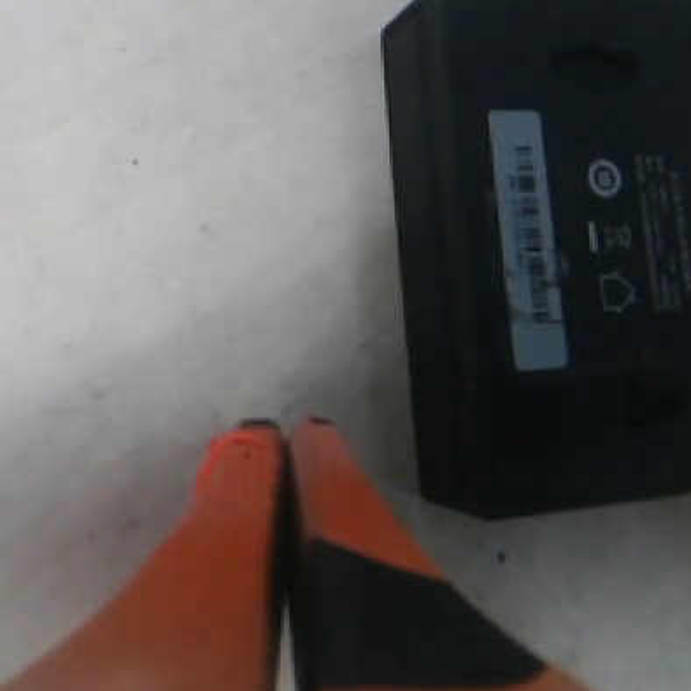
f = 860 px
**Work out whether, in its camera frame, the gripper shifts up or down to point straight at the white label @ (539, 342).
A. down
B. up**
B.

**For the white label, what's the left/right correction for the gripper?
A. 37 mm to the left
B. 37 mm to the right**
B.

**Give the two-axis move, ignoring depth, that centers the gripper on the black network box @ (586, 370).
A. 45 mm to the right, 9 mm up
B. 45 mm to the left, 9 mm up**
A.

**How far does the TCP still need to travel forward to reach the level of the black network box?
A. 15 mm
B. 32 mm
C. 142 mm
D. 68 mm**
A.

